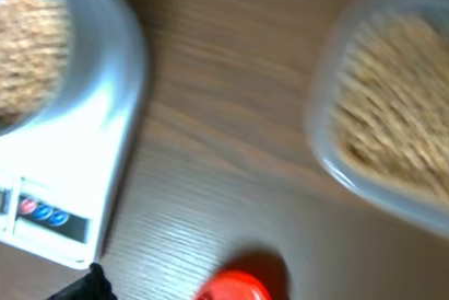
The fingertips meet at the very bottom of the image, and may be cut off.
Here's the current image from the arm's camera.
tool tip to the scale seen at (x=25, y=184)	11 inches
